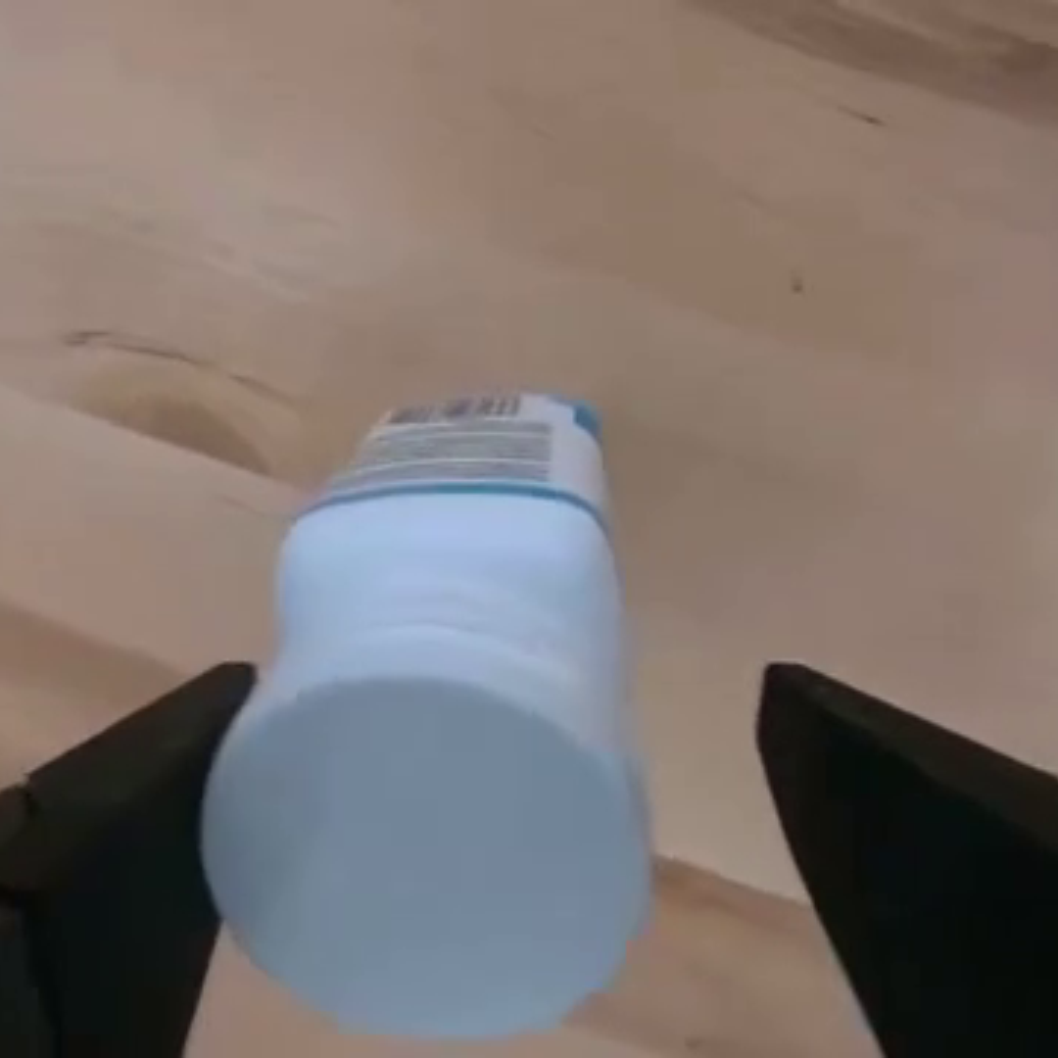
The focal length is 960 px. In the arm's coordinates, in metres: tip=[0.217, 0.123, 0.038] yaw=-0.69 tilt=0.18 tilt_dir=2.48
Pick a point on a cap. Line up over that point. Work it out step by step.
Cap: at (248, 809)
Spot straight below the gripper: (522, 702)
Gap right in the picture ≈ -0.021 m
Gap up in the picture ≈ 0.005 m, after correcting for the viewing angle (in raw pixels, the point is below the landing spot)
Picture right, in the arm's axes = (cos(yaw), sin(yaw)) = (cos(-0.69), sin(-0.69)) = (0.771, -0.637)
Picture up, in the arm's axes = (-sin(yaw), cos(yaw)) = (0.637, 0.771)
Move = gap right * picture right + gap up * picture up = -0.021 * (0.771, -0.637) + 0.005 * (0.637, 0.771) = (-0.013, 0.017) m
Goal = tip + move = (0.217, 0.123) + (-0.013, 0.017) = (0.204, 0.140) m
Distance to move = sqrt((-0.013)^2 + 0.017^2) = 0.021 m
Lined up to begin with (within 0.02 m)? 0.021 >= 0.02, so no
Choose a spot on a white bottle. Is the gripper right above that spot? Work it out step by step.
White bottle: at (433, 706)
Spot straight below the gripper: (522, 702)
Gap right in the picture ≈ -0.005 m
Gap up in the picture ≈ 0.015 m
Picture right, in the arm's axes = (cos(yaw), sin(yaw)) = (cos(-0.69), sin(-0.69)) = (0.771, -0.637)
Picture up, in the arm's axes = (-sin(yaw), cos(yaw)) = (0.637, 0.771)
Move = gap right * picture right + gap up * picture up = -0.005 * (0.771, -0.637) + 0.015 * (0.637, 0.771) = (0.006, 0.015) m
Goal = tip + move = (0.217, 0.123) + (0.006, 0.015) = (0.223, 0.138) m
Distance to move = sqrt(0.006^2 + 0.015^2) = 0.016 m
Lined up (within 0.02 m)? 0.016 < 0.02, so yes
